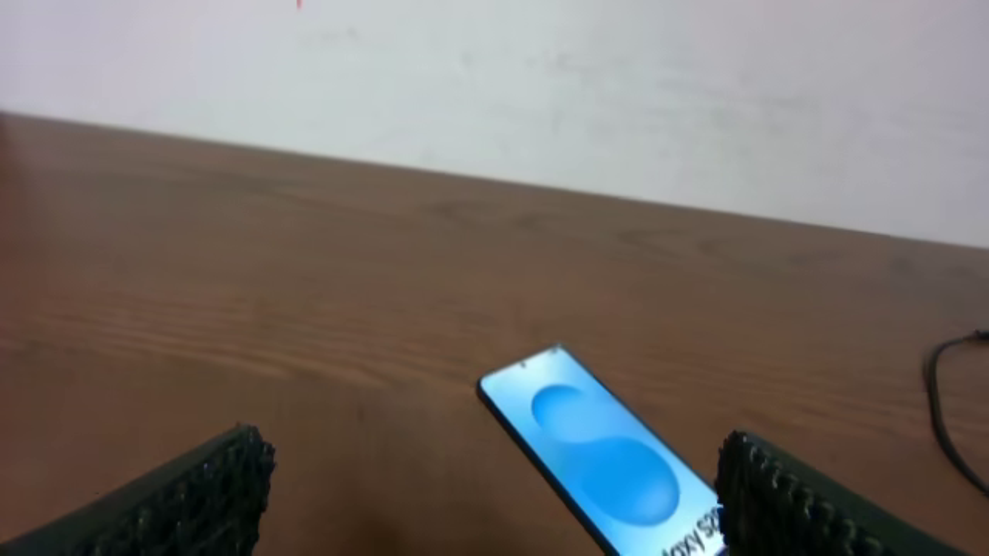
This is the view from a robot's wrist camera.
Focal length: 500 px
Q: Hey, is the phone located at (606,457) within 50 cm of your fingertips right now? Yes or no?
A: Yes.
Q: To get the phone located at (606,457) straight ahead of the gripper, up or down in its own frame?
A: Down.
